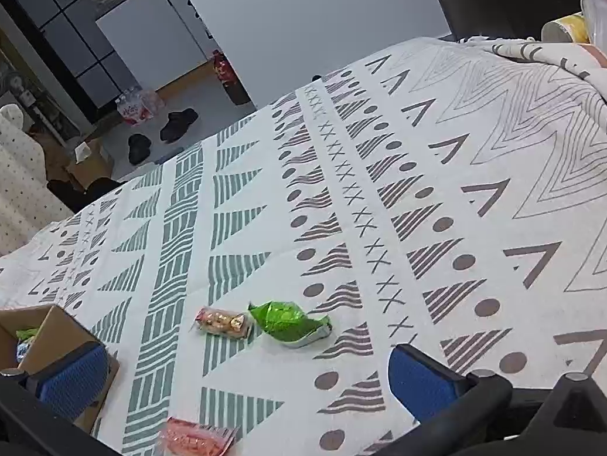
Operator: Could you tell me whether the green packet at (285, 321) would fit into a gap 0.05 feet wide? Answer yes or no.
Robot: no
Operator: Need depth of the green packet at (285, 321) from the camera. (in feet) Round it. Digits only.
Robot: 1
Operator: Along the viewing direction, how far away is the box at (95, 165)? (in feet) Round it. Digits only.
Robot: 7
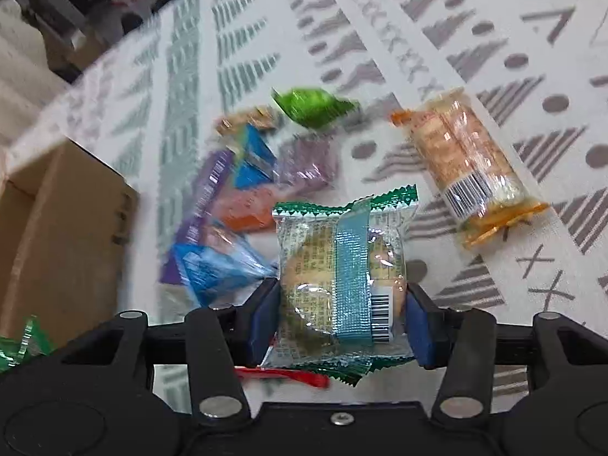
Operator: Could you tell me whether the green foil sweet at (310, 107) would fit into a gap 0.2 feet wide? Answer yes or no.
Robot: yes
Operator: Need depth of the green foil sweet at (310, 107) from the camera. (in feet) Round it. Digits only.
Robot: 1
